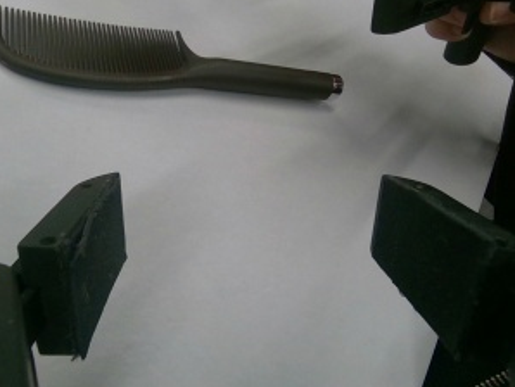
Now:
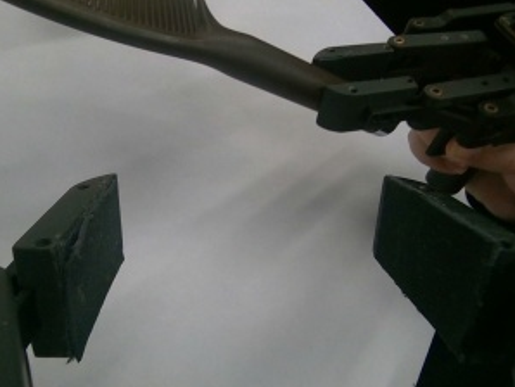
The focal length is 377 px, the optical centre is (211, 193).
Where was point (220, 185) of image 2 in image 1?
[231, 118]
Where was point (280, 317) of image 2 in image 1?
[304, 238]
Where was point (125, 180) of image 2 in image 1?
[136, 113]
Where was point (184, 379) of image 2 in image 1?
[212, 293]
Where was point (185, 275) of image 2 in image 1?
[204, 199]
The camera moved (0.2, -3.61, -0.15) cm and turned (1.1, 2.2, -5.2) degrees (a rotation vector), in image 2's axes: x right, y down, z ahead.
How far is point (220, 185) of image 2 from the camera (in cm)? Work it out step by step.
In image 1: (231, 118)
Lens distortion: small
Without the rotation = (231, 118) rotated by (-1.1, -2.2, 5.2) degrees = (223, 127)
Disparity in y = 127 − 185 = -58 px
Pixels from centre = 127 − 193 = -66 px
Depth = (focal length × move down − pixels from centre × move ahead) / disparity = (377 × (-3.61) − (-66) × (-0.15)) / (-58) = (-1360.97 − 9.9) / (-58) = -1370.87 / (-58) = 23.6 cm
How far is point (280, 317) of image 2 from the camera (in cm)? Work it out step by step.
In image 1: (304, 238)
Lens distortion: small
Without the rotation = (304, 238) rotated by (-1.1, -2.2, 5.2) degrees = (284, 252)
Disparity in y = 252 − 317 = -65 px
Pixels from centre = 252 − 193 = 59 px
Depth = (focal length × move down − pixels from centre × move ahead) / disparity = (377 × (-3.61) − 59 × (-0.15)) / (-65) = (-1360.97 − (-8.85)) / (-65) = -1352.12 / (-65) = 20.8 cm
